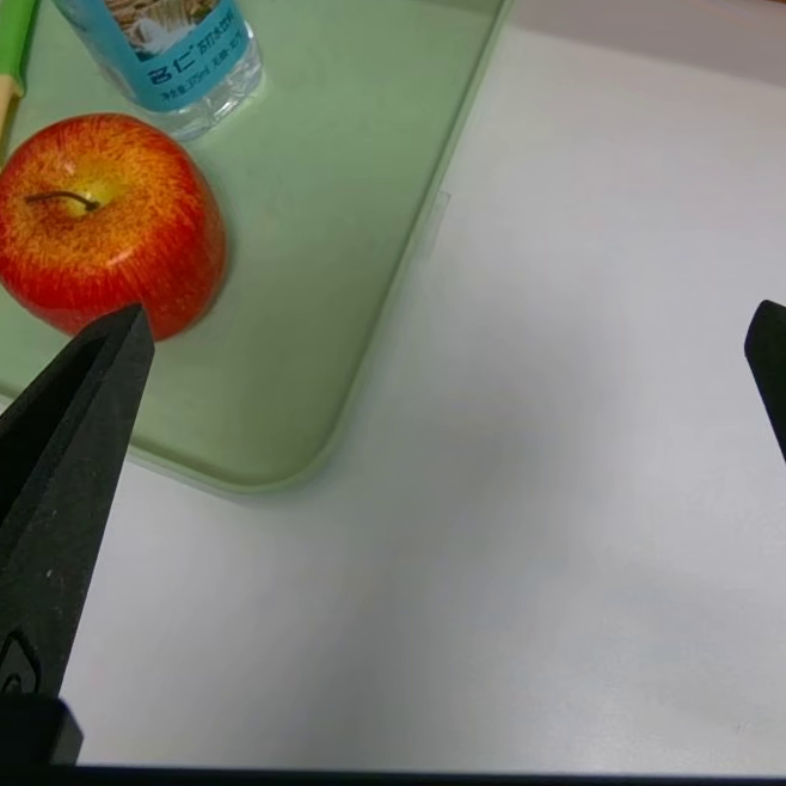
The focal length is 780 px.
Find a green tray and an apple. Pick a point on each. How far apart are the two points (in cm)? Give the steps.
Green tray: pixel (376, 1), depth ≈ 34.2 cm
Apple: pixel (100, 214), depth ≈ 24.9 cm
Difference in the image plane ≈ 14.2 cm
Depth difference = 34.2 - 24.9 = 9.3 cm
Total distance = √(difference in the image plane² + depth difference²) = √(14.2² + 9.3²) = 17.0 cm
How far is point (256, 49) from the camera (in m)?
0.33
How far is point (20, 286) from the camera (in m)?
0.25
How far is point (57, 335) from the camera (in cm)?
31.2
